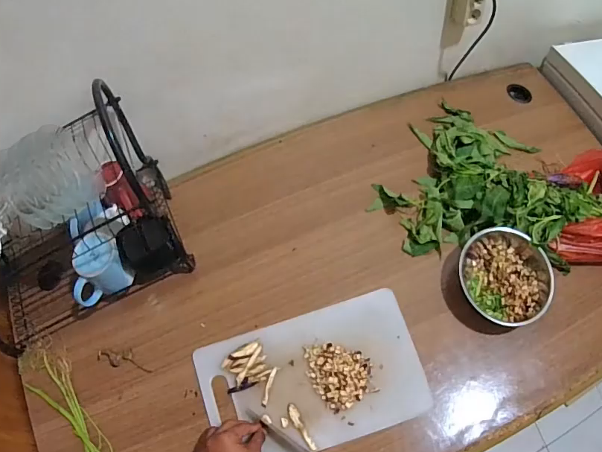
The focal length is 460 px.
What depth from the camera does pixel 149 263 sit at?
746mm

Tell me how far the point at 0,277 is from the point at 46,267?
0.380ft

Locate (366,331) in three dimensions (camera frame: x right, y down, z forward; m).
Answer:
(0.112, 0.178, 0.757)

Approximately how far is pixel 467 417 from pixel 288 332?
34.1cm

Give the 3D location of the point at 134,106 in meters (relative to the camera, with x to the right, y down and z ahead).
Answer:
(-0.295, -0.226, 0.773)

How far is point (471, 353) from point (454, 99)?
0.58 m

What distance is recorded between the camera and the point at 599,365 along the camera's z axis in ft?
2.30

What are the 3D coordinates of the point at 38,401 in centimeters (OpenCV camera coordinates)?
(-51.1, 32.0, 72.8)

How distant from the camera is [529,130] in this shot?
0.96 metres

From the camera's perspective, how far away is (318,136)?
3.173ft

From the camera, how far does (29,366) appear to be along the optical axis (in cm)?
76.6

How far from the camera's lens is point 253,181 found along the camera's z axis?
3.014 feet

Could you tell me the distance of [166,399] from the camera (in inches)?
28.54

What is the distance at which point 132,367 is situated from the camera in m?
0.76

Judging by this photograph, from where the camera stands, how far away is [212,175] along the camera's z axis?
3.049ft
